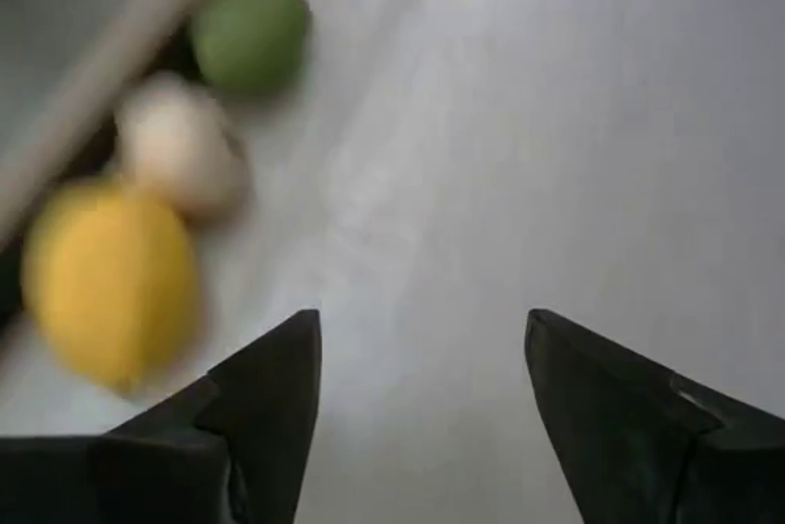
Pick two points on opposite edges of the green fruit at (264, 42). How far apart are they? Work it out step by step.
Physical size ≈ 4.5 cm
Edges: (206, 0), (299, 68)
Apparent size = sqrt((299 - 206)^2 + (68 - 0)^2) = 115 px
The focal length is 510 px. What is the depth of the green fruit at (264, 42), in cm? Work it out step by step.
Distance = focal length * physical size / apparent size = 510 * 4.5 / 115 = 20.0 cm
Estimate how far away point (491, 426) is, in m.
0.193
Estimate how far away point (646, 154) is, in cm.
25.2
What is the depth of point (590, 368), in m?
0.079
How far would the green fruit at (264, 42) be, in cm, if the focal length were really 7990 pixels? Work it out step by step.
Distance = focal length * physical size / apparent size = 7990 * 4.5 / 115 = 312.7 cm
